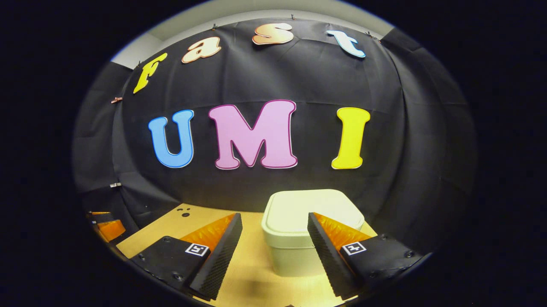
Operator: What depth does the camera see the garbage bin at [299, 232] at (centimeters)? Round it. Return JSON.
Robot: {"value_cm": 19}
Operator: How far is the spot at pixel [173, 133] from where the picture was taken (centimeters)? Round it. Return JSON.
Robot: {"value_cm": 53}
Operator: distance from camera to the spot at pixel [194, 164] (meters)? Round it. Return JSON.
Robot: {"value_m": 0.60}
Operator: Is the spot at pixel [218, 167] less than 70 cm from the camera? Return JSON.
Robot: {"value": true}
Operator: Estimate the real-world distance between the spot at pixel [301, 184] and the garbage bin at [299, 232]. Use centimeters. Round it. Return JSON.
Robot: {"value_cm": 41}
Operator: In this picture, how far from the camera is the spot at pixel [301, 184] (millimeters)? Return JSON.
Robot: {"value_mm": 593}
